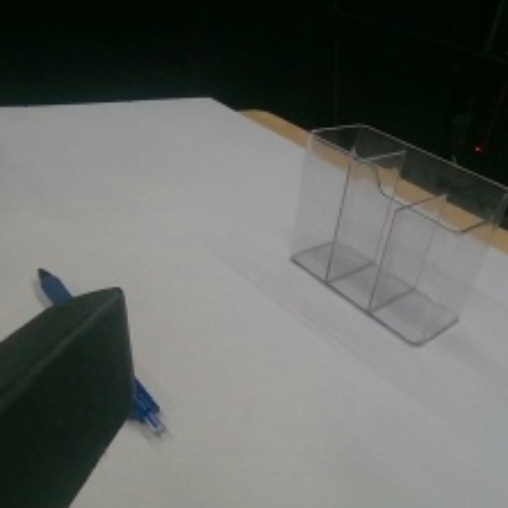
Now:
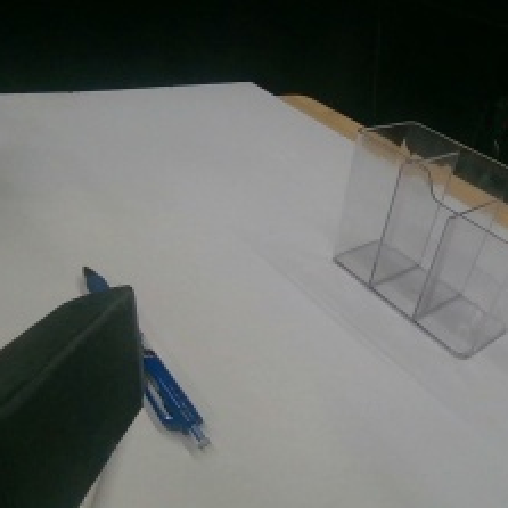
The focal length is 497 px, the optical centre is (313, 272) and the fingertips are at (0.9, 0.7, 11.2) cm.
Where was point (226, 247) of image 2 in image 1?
[184, 249]
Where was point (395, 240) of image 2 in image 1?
[348, 238]
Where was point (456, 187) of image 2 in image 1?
[405, 188]
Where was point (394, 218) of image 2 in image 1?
[346, 217]
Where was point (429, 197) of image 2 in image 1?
[378, 193]
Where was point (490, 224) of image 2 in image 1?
[438, 219]
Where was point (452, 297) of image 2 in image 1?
[406, 290]
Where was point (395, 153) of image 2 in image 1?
[344, 155]
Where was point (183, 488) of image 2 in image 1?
[140, 473]
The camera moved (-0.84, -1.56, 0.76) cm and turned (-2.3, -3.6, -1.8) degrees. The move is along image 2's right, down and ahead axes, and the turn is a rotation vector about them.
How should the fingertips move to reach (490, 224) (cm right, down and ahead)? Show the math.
In image 1: (438, 219)
Lens distortion: small
Without the rotation = (438, 219) rotated by (2.3, 3.6, 1.8) degrees = (474, 202)
Shift in y = 202 − 224 = -22 px
Pixels from centre = 202 − 272 = -70 px
Depth = (focal length × move down − pixels from centre × move ahead) / shift = (497 × (-1.56) − (-70) × 0.76) / (-22) = (-775.32 − (-53.2)) / (-22) = -722.12 / (-22) = 32.8 cm
Right of the camera = (x − centre x) × depth / focal length = (490 − 313) × 32.8 / 497 = 11.7 cm
Down from the camera = (y − centre y) × depth / focal length = (224 − 272) × 32.8 / 497 = -3.2 cm
Offset = (right, down, depth) − fingertips = (11.7, -3.2, 32.8) − (0.9, 0.7, 11.2) = (10.8, -3.9, 21.6) cm
Between the fingers? no
